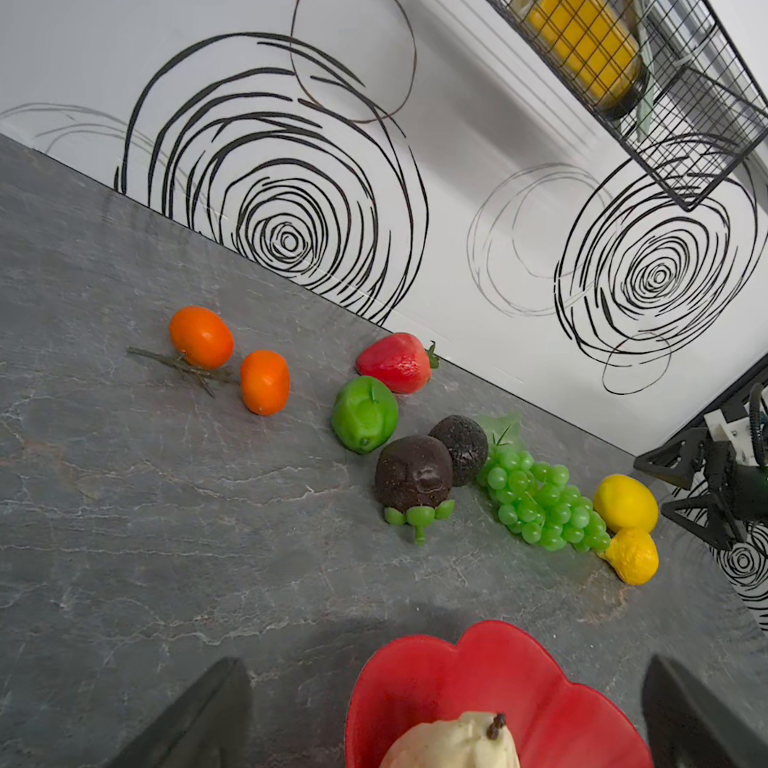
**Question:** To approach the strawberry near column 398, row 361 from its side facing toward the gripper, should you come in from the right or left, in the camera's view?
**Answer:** right

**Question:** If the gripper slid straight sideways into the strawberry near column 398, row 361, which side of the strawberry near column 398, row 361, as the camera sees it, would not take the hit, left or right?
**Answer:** left

